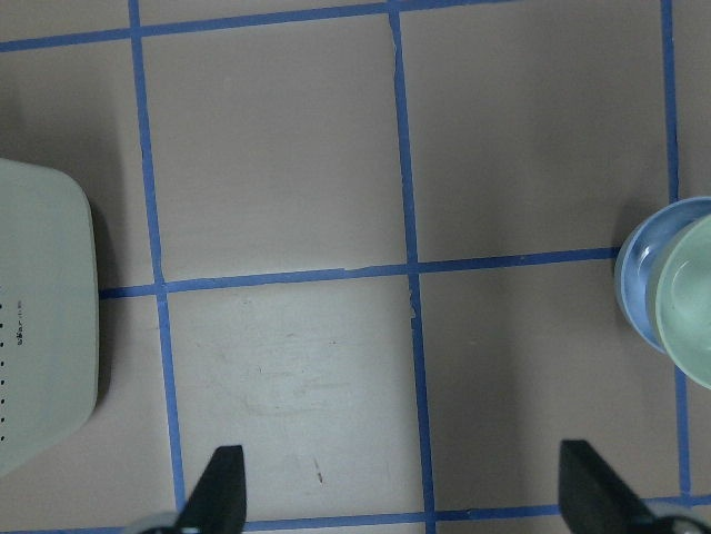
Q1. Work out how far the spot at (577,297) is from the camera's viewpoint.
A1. About 0.474 m.

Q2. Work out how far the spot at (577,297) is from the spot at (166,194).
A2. About 0.393 m.

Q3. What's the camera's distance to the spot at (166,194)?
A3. About 0.483 m.

